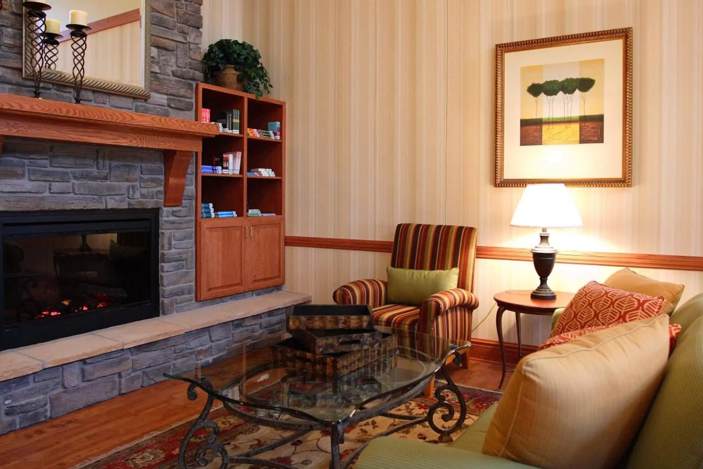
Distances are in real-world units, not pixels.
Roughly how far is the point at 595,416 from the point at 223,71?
13.1 ft

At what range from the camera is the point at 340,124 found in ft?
15.5

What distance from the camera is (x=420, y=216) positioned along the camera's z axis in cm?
438

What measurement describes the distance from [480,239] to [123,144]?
250cm

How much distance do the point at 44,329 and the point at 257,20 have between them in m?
3.22

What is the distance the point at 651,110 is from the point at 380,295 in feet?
7.01

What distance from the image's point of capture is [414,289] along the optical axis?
3.95 m

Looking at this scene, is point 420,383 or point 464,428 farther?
point 464,428

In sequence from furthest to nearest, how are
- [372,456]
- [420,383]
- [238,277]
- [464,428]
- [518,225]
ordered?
[238,277] > [518,225] > [464,428] > [420,383] > [372,456]

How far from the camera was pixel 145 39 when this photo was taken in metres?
3.81

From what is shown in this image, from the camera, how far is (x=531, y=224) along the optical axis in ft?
11.3

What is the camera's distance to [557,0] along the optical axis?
3781 millimetres

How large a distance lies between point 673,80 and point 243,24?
3.60m

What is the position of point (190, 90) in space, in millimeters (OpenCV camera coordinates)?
(-1195, -1064, 4156)

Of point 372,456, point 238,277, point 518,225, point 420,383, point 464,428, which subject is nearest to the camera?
point 372,456

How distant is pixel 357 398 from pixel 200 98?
291 centimetres

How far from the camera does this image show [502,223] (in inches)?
159

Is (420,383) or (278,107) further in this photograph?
(278,107)

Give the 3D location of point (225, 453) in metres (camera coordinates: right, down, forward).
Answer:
(-0.51, 0.89, 2.33)

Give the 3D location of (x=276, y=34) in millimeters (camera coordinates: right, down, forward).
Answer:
(-673, -1790, 5013)

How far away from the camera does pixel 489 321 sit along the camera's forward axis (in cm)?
417

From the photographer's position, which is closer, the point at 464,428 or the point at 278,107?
the point at 464,428

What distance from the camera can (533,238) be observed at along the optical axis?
3939mm
